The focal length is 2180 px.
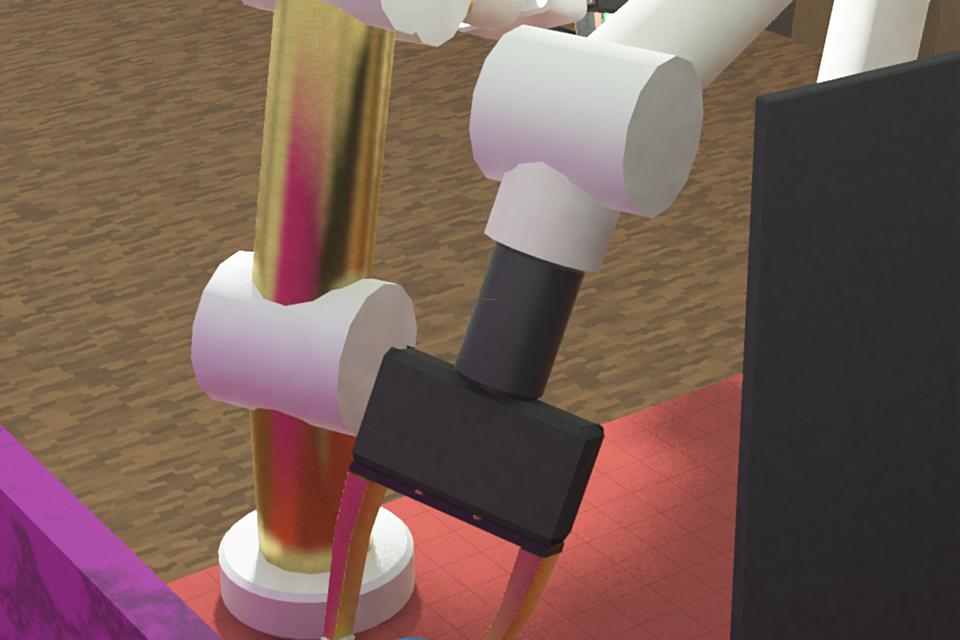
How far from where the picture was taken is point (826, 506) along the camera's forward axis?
0.978 meters

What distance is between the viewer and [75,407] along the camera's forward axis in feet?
10.250

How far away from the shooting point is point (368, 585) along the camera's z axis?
1354 mm

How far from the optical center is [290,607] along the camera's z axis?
1.345 meters

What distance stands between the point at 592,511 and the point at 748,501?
0.545m

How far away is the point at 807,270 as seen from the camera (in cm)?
91.5

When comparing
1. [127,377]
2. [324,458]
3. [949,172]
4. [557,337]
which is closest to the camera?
[949,172]

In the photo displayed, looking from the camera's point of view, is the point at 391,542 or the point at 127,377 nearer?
the point at 391,542

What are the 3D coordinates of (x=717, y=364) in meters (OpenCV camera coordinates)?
(0.350, 0.066, 3.219)

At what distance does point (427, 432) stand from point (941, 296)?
288 mm

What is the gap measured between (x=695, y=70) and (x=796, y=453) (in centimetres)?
22.9

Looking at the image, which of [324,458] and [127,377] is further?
[127,377]

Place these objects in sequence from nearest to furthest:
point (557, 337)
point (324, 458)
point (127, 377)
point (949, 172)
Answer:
1. point (949, 172)
2. point (557, 337)
3. point (324, 458)
4. point (127, 377)

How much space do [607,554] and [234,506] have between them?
149.4 cm

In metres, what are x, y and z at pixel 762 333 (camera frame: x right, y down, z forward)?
(0.118, 0.006, 0.916)

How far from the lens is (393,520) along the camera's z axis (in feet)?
4.654

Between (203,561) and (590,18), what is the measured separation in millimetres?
1315

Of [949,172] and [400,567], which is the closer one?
[949,172]

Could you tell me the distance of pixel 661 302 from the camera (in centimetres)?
340.6

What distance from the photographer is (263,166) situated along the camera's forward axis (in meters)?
1.291

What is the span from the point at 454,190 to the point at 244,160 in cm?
40.8

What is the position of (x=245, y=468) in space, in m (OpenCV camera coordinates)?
(-0.318, 0.202, 2.965)

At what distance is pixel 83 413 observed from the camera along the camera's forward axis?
3.108 m
